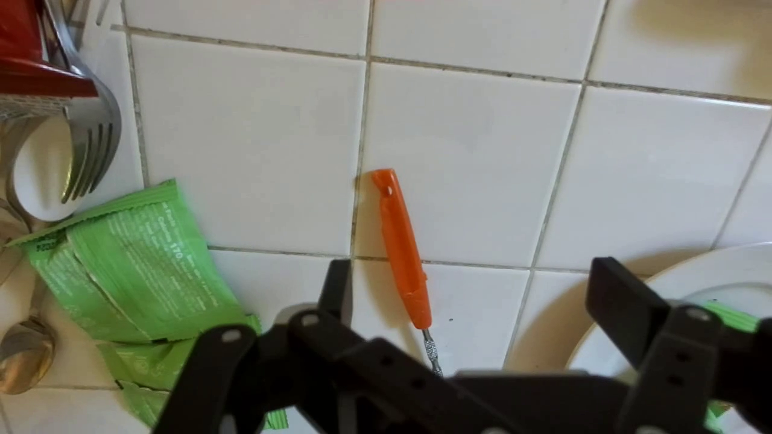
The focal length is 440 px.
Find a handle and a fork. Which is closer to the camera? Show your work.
Handle: at (403, 253), depth ≈ 24.9 cm
Fork: at (93, 135), depth ≈ 21.3 cm
Compare the depths: 21.3 < 24.9
Closer: fork
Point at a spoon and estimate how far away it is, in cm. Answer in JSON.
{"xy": [27, 355], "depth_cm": 27.4}
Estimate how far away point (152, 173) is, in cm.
24.1
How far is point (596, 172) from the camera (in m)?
0.25
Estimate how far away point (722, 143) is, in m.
0.25
